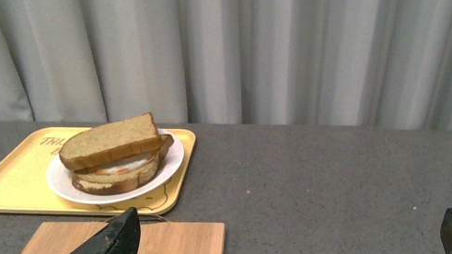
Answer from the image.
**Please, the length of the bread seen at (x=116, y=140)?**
5.4 inches

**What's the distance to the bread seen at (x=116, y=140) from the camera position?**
20.6 inches

